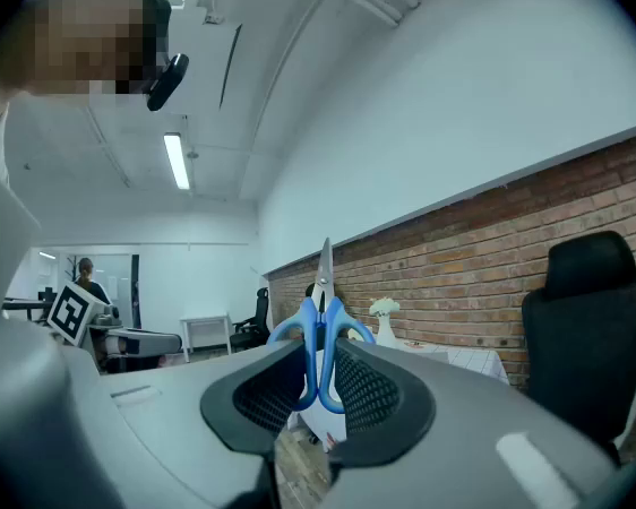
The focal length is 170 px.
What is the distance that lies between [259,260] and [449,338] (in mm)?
3448

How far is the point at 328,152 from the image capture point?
1.29 meters

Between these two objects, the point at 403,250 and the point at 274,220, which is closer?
the point at 403,250

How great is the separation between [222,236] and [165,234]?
1161 mm

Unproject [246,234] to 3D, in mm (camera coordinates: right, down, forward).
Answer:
(-1556, -432, 3525)

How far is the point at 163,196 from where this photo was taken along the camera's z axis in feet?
9.06

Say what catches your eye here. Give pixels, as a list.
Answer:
- scissors (320, 333)

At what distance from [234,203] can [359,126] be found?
3343 mm

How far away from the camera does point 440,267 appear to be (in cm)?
72.8

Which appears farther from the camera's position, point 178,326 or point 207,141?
point 178,326

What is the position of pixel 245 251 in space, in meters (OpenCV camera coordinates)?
(-1.542, -0.062, 3.443)

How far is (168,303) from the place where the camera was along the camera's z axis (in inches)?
97.83

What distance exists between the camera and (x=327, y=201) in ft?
4.35

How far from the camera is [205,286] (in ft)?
9.57

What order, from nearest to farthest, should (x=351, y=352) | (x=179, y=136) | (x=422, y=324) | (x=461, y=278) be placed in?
(x=351, y=352) < (x=461, y=278) < (x=422, y=324) < (x=179, y=136)

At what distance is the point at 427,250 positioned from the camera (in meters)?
0.79

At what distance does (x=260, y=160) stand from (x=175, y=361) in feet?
11.95

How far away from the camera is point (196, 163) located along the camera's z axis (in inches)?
90.36
